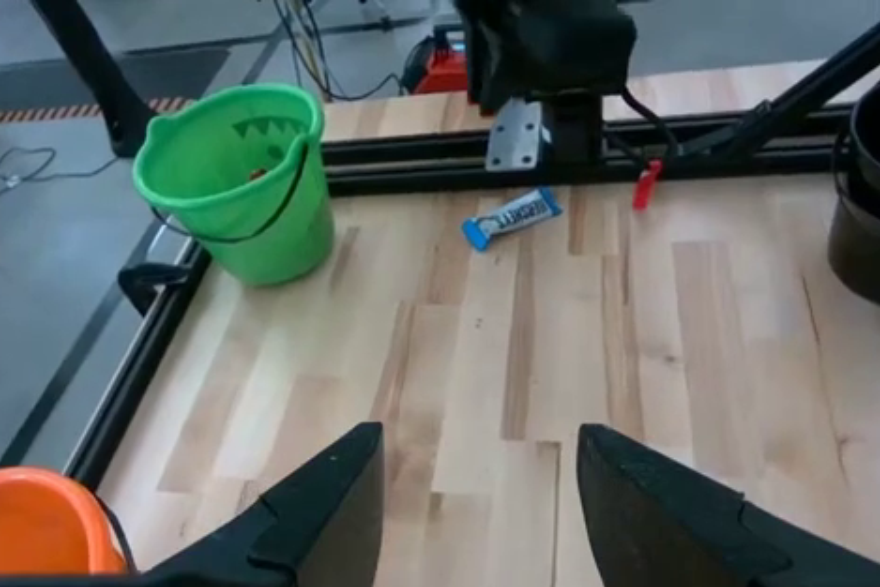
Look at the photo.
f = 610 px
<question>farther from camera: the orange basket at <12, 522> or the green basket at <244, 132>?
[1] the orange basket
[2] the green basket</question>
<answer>2</answer>
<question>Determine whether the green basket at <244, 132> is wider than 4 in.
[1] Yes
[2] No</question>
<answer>1</answer>
